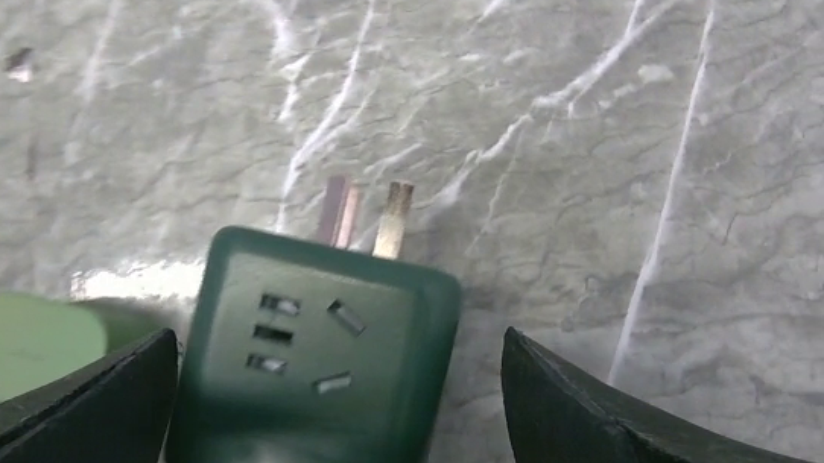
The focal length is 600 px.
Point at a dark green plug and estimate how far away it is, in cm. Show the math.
Position in the image: (315, 377)
Edges: (187, 353), (436, 410)
Apparent span = sqrt((436 - 187)**2 + (410 - 353)**2) = 255 px
Real span ~ 5.4 cm
Depth = focal length * real span / apparent span = 600 * 5.4 / 255 = 12.7 cm
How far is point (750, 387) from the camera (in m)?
0.160
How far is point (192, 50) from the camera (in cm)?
19.3
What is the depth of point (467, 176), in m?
0.176
